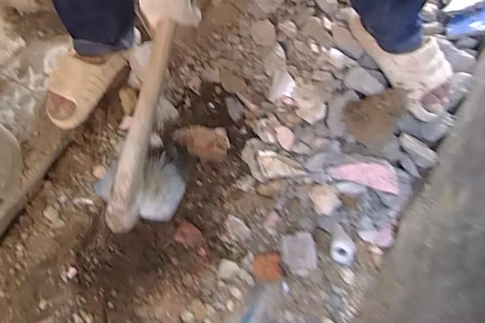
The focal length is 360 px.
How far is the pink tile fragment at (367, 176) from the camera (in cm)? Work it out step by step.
Edges: (327, 170), (399, 186)
Physical size ≈ 16.0 cm
Apparent size = √((399 − 327)² + (186 − 170)²) = 74 px
Distance = focal length × physical size / apparent size = 360 × 16.0 / 74 = 77.8 cm
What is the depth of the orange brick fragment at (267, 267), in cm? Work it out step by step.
Edges: (251, 270), (282, 270)
Physical size ≈ 6.7 cm
Apparent size = 282 − 251 = 31 px
Distance = focal length × physical size / apparent size = 360 × 6.7 / 31 = 77.8 cm
